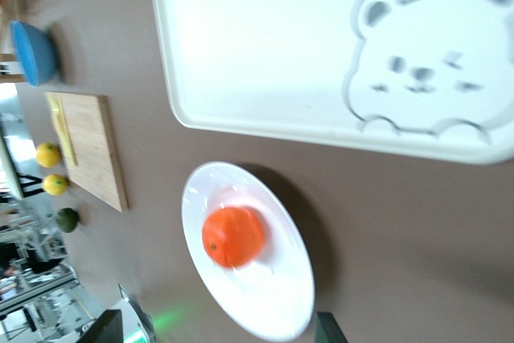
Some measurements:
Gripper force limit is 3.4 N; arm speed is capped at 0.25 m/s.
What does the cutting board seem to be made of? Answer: Wood
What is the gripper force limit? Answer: 3.4 N
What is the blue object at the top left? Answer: Bowl
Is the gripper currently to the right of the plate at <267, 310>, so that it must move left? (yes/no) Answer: no
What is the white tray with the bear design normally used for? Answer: Serving or holding food
